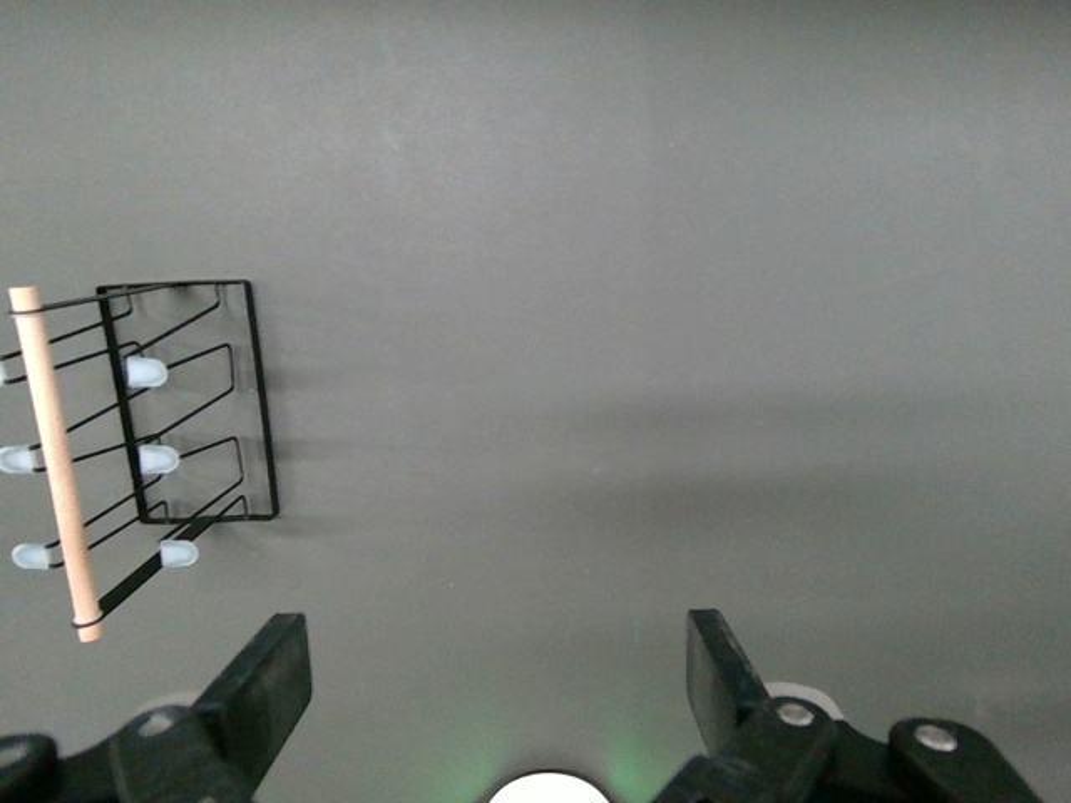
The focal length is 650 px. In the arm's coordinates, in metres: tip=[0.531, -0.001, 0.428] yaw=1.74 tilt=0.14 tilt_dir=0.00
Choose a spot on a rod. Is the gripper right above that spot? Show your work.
Rod: pixel (24, 296)
Going straight down, the gripper lands at: (540, 370)
Gap right in the picture ≈ -0.296 m
Gap up in the picture ≈ 0.083 m
Picture right, in the arm's axes = (cos(yaw), sin(yaw)) = (cos(1.74), sin(1.74)) = (-0.168, 0.986)
Picture up, in the arm's axes = (-sin(yaw), cos(yaw)) = (-0.986, -0.168)
Move = gap right * picture right + gap up * picture up = -0.296 * (-0.168, 0.986) + 0.083 * (-0.986, -0.168) = (-0.032, -0.306) m
Target = tip + move = (0.531, -0.001) + (-0.032, -0.306) = (0.499, -0.307) m
Length of the move = sqrt((-0.032)^2 + (-0.306)^2) = 0.308 m
Lined up (within 0.02 m)? 0.308 >= 0.02, so no
